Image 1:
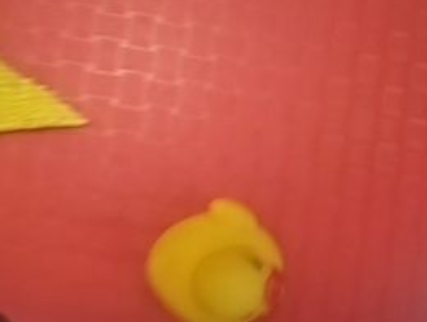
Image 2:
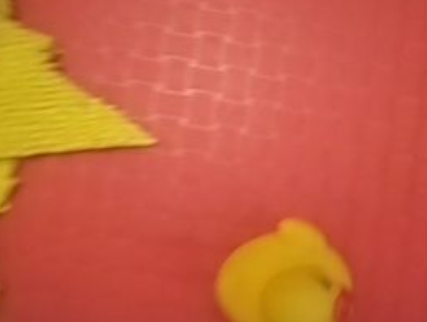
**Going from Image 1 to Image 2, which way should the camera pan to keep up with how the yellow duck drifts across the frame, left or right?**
Right.

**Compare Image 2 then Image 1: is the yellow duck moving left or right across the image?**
Left.

